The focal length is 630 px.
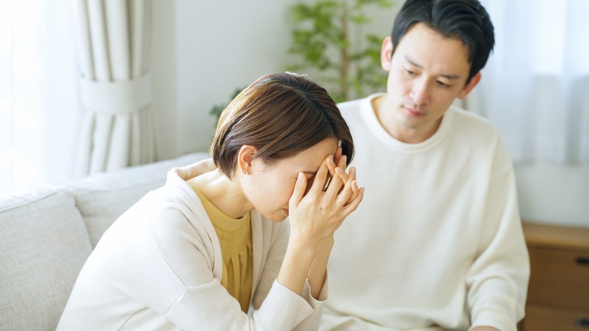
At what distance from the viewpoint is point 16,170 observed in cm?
206

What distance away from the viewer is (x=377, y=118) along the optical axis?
74.8 inches

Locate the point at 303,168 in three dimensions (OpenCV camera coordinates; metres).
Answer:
(0.02, 0.01, 1.28)

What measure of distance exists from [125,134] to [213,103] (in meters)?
0.63

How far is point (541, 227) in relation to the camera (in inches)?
122

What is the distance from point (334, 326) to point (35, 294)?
30.9 inches

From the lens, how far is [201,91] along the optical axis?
9.15ft

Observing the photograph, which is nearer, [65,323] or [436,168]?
[65,323]

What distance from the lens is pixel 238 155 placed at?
1.28 meters

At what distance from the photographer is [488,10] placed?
123 inches

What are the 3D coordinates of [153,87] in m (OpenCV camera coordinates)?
(-0.58, -0.32, 2.59)

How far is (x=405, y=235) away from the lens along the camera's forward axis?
1.85m

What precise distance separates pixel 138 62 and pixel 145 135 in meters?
0.29

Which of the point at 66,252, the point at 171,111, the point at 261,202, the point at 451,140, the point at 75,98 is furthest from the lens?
the point at 171,111

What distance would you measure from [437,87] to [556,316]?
1.68 meters

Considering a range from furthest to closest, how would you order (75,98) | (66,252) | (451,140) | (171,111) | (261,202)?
(171,111), (75,98), (451,140), (66,252), (261,202)

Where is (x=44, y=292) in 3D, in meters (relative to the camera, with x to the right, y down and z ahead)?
(-0.59, 0.30, 1.50)

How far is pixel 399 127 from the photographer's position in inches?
73.3

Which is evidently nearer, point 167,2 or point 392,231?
point 392,231

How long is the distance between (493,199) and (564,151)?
1.42 meters

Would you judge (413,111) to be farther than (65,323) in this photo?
Yes

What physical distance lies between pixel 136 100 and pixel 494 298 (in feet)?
4.68

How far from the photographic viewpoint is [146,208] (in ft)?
4.32
